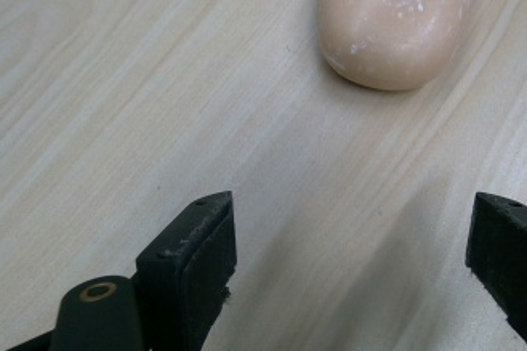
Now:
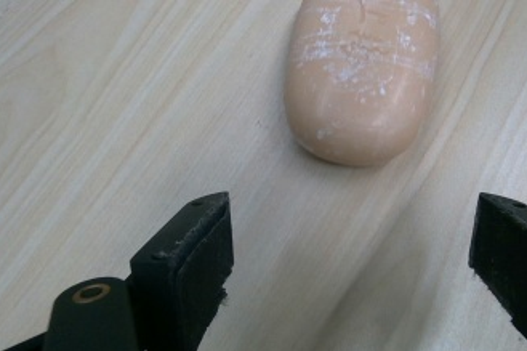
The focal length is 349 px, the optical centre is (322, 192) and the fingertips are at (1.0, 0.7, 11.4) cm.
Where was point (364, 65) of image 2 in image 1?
out of view
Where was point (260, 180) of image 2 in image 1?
[286, 101]
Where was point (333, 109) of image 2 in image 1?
[369, 22]
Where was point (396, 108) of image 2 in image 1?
[433, 25]
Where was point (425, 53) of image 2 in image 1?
out of view
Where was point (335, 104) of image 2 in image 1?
[371, 18]
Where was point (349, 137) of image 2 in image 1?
[384, 51]
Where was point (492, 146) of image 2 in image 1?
[522, 84]
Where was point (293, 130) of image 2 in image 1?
[325, 49]
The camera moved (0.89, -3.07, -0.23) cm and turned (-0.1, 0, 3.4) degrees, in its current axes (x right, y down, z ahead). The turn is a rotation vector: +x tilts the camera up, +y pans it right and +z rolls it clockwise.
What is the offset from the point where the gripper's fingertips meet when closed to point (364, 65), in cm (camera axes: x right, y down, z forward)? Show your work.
In image 1: out of view, so can't triangulate
Depth by eye ~ 12.3 cm
Right of the camera = (x - centre x) * depth / focal length = (364 - 322) * 12.3 / 349 = 1.5 cm
Down from the camera = (y - centre y) * depth / focal length = (65 - 192) * 12.3 / 349 = -4.5 cm
Offset = (right, down, depth) - fingertips = (1.5, -4.5, 12.3) - (1.0, 0.7, 11.4) = (0.5, -5.2, 0.9) cm
If I closed now, would that point be between the fingertips? no
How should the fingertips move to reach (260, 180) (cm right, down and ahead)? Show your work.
In image 1: (286, 101)
Lens distortion: small
With the camera's turn undone = (286, 101) rotated by (0.1, 0, -3.4) degrees = (281, 103)
Disparity in y = 103 - 180 = -77 px
Pixels from centre = 103 - 192 = -89 px
Depth = (focal length * move down - pixels from centre * move ahead) / disparity = (349 * (-3.07) - (-89) * (-0.23)) / (-77) = (-1071.43 - 20.47) / (-77) = -1091.9 / (-77) = 14.2 cm
Right of the camera = (x - centre x) * depth / focal length = (260 - 322) * 14.2 / 349 = -2.5 cm
Down from the camera = (y - centre y) * depth / focal length = (180 - 192) * 14.2 / 349 = -0.5 cm
Offset = (right, down, depth) - fingertips = (-2.5, -0.5, 14.2) - (1.0, 0.7, 11.4) = (-3.5, -1.2, 2.8) cm
If I closed now, would that point be between the fingertips? no
